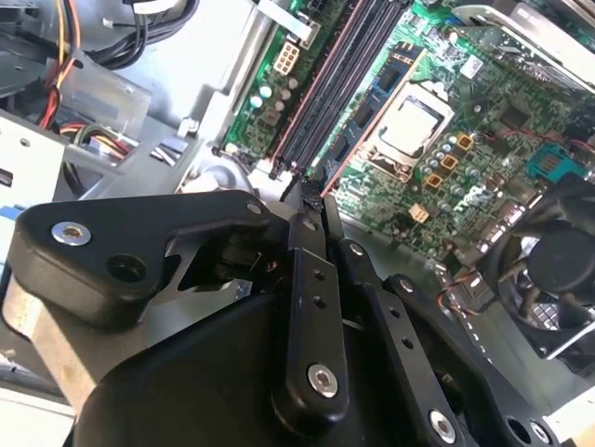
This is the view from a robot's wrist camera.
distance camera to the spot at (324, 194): 15.7 centimeters
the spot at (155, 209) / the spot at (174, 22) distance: 21.5 centimeters
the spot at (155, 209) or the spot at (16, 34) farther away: The spot at (16, 34)
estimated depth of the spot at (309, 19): 23.9 centimeters
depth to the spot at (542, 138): 28.9 centimeters
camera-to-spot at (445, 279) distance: 32.6 centimeters
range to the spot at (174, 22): 24.9 centimeters
